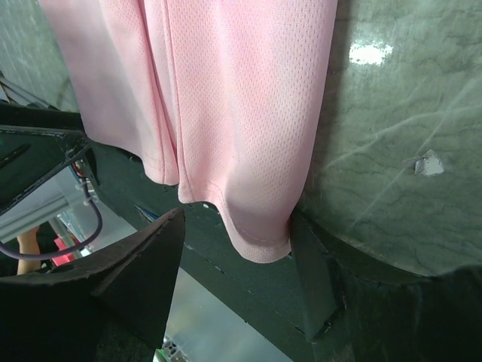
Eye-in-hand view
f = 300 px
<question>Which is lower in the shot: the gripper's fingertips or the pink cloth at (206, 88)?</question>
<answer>the gripper's fingertips</answer>
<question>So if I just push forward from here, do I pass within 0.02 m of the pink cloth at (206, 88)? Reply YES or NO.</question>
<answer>NO</answer>
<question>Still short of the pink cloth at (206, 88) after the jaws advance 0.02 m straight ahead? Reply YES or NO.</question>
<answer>YES</answer>
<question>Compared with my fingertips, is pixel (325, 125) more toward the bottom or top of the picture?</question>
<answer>top</answer>
